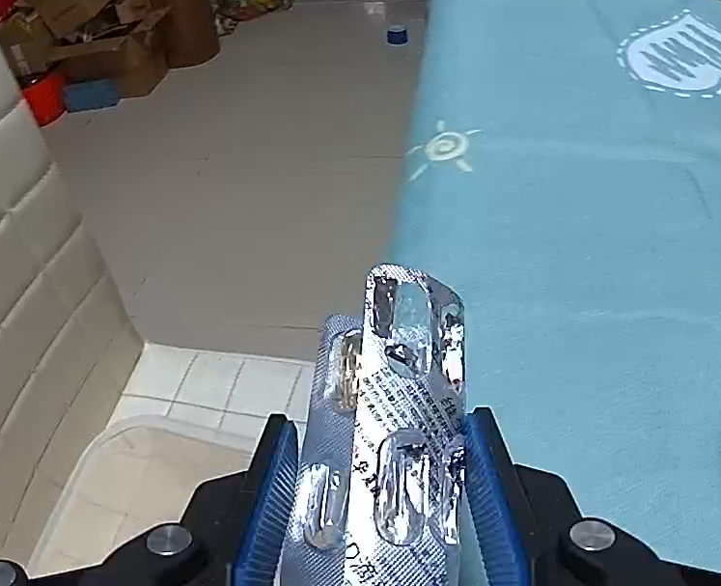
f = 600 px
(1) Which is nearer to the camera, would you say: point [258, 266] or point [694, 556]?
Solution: point [694, 556]
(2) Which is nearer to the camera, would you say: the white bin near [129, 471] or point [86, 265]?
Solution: white bin near [129, 471]
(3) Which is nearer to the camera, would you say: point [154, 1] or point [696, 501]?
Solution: point [696, 501]
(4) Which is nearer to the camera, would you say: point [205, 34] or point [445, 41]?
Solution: point [445, 41]
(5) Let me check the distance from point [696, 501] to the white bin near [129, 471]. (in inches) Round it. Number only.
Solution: 14
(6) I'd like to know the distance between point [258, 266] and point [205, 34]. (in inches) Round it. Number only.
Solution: 47
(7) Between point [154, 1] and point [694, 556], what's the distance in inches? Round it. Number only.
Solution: 88
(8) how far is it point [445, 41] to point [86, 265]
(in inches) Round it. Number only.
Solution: 14
